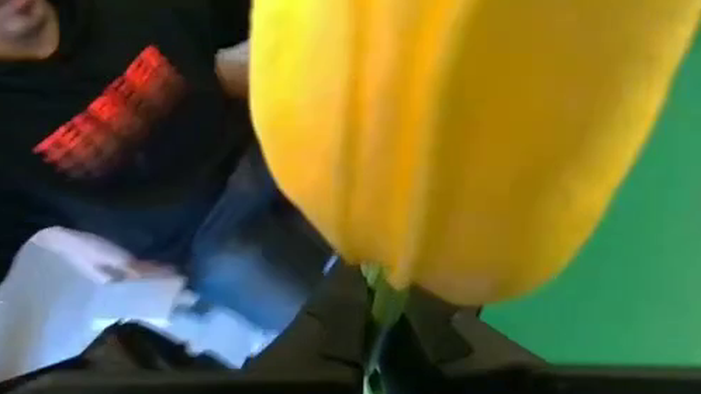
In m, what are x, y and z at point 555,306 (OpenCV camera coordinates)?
(0.175, 0.093, 0.400)

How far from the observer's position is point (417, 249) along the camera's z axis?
0.077 metres

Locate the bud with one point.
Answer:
[470, 109]

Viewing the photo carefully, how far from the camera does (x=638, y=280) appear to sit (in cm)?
37.7

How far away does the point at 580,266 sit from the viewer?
403mm

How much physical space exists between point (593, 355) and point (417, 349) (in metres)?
0.364

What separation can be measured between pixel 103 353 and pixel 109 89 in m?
0.279

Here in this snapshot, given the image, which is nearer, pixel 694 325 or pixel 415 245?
pixel 415 245

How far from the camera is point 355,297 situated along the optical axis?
0.077 meters

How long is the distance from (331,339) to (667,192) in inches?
16.87

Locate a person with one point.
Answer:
(47,124)

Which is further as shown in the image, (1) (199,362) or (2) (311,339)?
(1) (199,362)

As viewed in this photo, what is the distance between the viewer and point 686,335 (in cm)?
34.8

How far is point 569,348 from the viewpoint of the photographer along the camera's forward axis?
38.1 cm

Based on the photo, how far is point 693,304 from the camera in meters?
0.354

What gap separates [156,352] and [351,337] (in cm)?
43.8

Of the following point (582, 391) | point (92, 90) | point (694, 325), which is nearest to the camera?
point (582, 391)

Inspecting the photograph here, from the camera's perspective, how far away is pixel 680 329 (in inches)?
13.83

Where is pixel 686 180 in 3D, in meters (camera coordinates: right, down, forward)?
(0.280, -0.014, 0.391)
